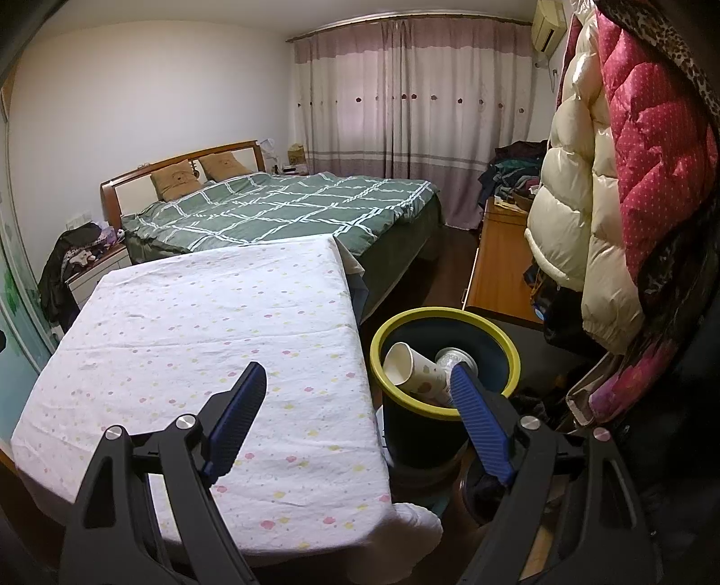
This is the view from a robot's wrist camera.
Give me the range from the camera to the trash bin. (in meters) Leave out the unit.
Answer: 0.406
Compute the depth of point (491, 149) in camera coordinates. (in meters) Leave out the unit.
Answer: 2.308
Locate the cloth-covered counter and estimate the distance from the camera (meters).
Answer: (203, 315), 0.404 m
How much distance separates the camera from the paper cup seen at (413, 368), in meters? Leave out the unit.
Answer: 0.368
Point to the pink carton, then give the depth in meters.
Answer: Not in this picture.
Between point (330, 502) and point (392, 324), which is at greater depth?
Answer: point (392, 324)
